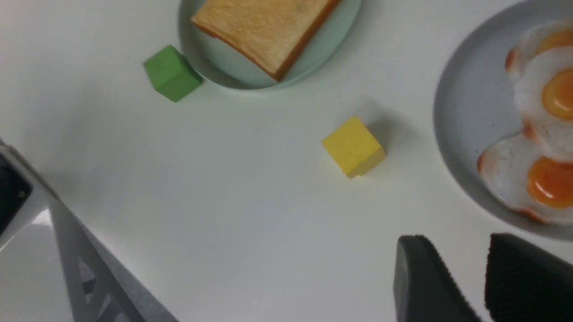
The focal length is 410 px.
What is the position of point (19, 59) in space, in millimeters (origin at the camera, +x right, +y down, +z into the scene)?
(-340, -135, 502)

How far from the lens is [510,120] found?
0.307 meters

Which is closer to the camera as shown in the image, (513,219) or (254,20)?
(513,219)

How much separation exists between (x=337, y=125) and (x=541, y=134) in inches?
6.02

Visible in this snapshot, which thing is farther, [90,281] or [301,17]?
[90,281]

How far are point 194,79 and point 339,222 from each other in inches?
7.81

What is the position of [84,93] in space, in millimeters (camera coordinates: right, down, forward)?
(-234, -83, 455)

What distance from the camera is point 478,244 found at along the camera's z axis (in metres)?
0.301

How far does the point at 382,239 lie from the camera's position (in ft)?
1.058

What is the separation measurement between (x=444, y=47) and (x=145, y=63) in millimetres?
273

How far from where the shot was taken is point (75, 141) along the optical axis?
44.4 cm

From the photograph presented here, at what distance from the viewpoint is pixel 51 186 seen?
441 mm

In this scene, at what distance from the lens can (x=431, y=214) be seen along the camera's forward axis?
1.034ft

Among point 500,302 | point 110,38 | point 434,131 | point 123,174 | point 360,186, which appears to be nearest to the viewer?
point 500,302

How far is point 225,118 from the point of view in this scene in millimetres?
392

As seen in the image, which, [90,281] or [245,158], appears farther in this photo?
[90,281]

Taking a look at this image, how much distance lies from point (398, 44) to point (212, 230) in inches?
9.18

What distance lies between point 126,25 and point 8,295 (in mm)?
324

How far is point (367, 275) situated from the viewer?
0.320 metres

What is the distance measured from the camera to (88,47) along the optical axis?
47.0cm

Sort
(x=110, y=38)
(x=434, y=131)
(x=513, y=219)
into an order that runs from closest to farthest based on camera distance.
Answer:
(x=513, y=219)
(x=434, y=131)
(x=110, y=38)

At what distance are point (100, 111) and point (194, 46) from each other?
129 mm

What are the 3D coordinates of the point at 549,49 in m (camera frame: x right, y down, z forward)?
(0.186, -0.087, 0.298)
